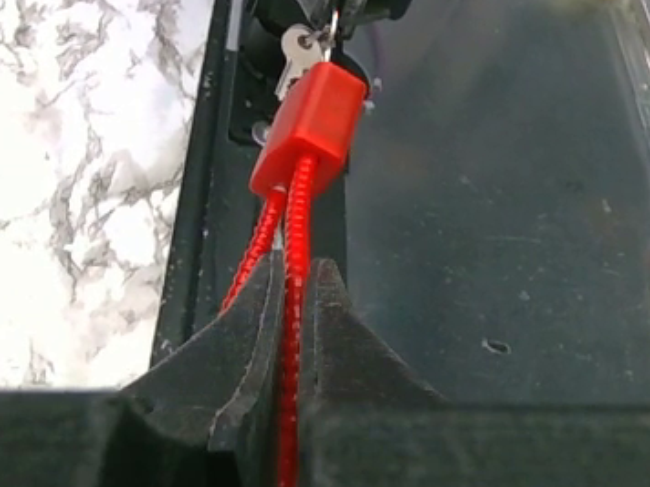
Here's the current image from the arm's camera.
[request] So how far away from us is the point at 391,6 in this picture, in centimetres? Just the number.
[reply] 27.8
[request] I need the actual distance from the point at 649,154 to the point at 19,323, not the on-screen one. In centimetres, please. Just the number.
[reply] 68.2
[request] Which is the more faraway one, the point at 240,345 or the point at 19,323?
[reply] point at 19,323
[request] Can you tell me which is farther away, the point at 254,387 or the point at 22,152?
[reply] point at 22,152
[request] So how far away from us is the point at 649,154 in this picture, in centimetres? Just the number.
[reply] 81.2
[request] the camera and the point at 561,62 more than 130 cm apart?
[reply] no
